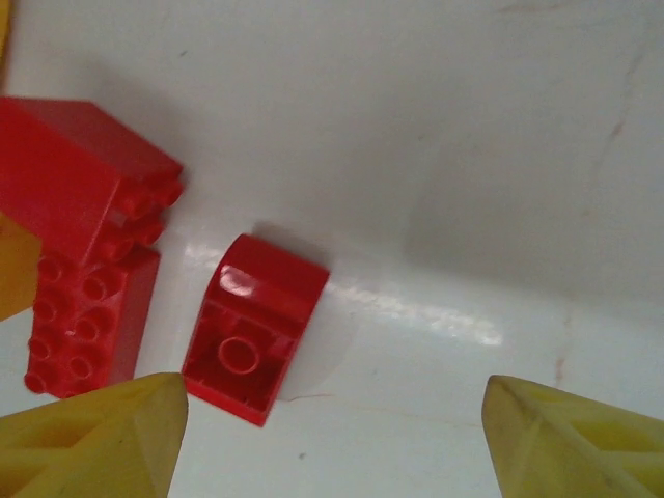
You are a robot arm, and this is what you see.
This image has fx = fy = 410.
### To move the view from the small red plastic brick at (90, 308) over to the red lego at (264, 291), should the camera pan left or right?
Right

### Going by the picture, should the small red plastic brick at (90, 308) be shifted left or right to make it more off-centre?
Left

